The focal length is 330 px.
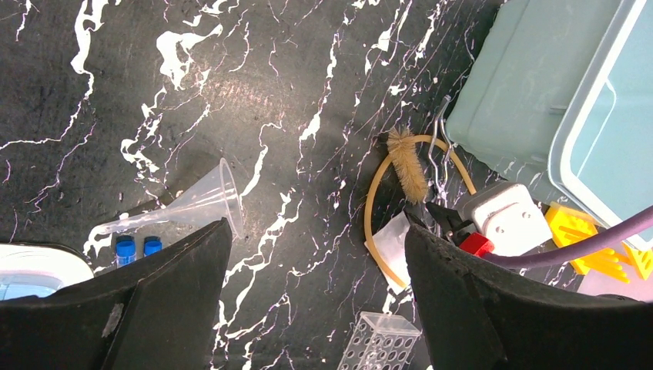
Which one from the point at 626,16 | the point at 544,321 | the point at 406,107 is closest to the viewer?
the point at 544,321

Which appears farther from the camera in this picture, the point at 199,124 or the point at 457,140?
the point at 457,140

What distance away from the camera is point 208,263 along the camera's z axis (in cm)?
12.1

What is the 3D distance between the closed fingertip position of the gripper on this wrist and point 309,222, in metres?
0.185

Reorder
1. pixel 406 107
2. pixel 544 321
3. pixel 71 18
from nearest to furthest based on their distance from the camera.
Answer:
pixel 544 321 < pixel 71 18 < pixel 406 107

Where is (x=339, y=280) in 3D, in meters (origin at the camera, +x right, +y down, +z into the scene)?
(0.021, 0.103, 0.373)

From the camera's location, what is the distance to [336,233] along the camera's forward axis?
0.353 meters

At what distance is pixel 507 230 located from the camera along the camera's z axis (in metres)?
0.219

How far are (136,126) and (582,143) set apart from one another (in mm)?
573

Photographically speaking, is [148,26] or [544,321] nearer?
[544,321]

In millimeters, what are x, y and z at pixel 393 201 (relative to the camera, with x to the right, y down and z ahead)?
(82, 15, 378)

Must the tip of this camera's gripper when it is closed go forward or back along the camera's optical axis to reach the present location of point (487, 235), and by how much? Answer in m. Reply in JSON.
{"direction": "forward", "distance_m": 0.069}

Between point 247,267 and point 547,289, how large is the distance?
273 millimetres

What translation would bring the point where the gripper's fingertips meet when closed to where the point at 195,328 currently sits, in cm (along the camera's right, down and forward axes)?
(-3.9, 2.8, -4.1)

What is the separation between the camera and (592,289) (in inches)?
26.96

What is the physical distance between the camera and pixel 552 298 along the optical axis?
6.5 centimetres

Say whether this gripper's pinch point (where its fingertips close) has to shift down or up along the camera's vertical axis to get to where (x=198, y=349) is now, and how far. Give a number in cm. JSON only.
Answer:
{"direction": "down", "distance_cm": 3.7}

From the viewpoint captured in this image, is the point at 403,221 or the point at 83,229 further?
the point at 403,221

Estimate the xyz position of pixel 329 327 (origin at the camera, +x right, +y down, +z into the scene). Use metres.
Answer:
(0.011, 0.161, 0.386)

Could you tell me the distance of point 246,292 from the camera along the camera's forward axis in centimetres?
32.2

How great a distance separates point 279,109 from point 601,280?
0.773 metres

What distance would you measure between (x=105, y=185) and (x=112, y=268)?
0.222 ft

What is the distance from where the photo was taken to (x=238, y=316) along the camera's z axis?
32.5 cm

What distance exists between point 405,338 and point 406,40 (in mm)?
338

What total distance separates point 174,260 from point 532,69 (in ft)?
1.104

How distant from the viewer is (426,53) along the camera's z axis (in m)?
0.344

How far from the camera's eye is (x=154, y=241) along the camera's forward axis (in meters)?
0.266
